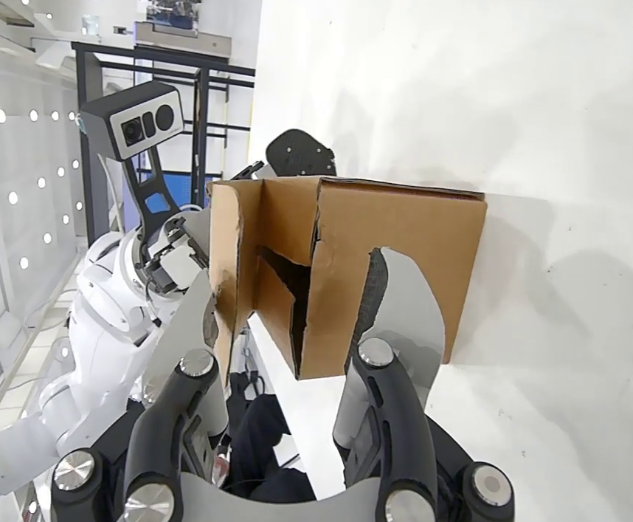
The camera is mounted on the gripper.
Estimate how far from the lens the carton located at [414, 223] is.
about 14.5 centimeters
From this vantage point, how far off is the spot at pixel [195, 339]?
about 9.5 centimeters
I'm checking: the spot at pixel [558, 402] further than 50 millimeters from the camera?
yes
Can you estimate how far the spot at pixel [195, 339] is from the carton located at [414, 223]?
about 9.5 centimeters
